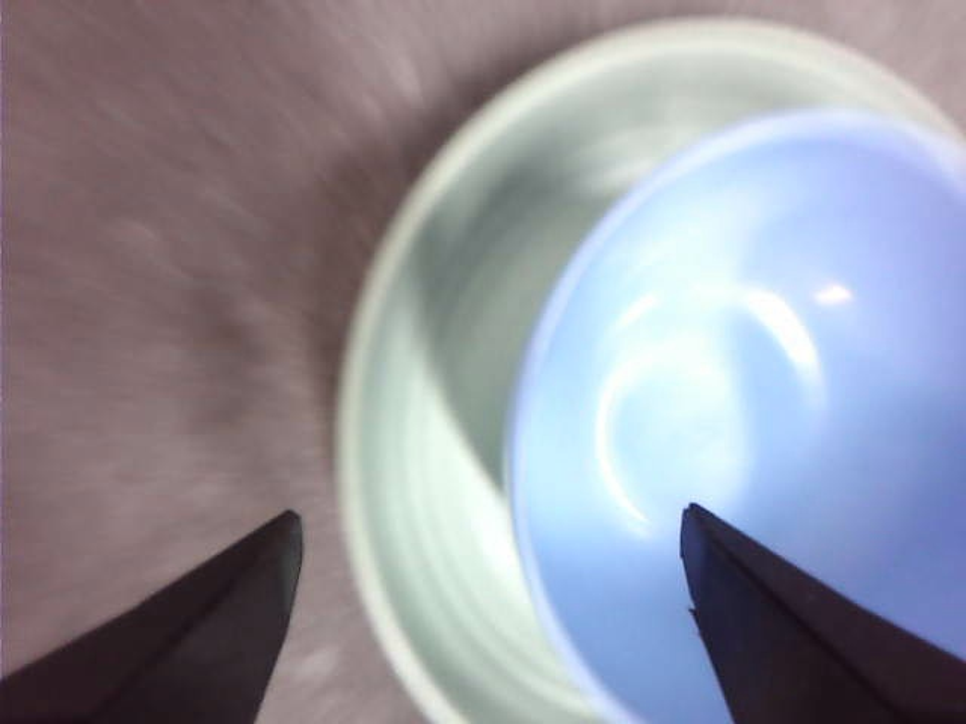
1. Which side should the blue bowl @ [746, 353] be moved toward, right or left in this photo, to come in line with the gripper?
left
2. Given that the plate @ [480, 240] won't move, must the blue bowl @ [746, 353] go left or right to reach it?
left
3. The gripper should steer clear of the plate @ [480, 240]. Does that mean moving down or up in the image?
down
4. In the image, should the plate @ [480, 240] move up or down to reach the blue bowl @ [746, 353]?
down
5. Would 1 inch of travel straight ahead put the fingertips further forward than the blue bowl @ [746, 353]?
No
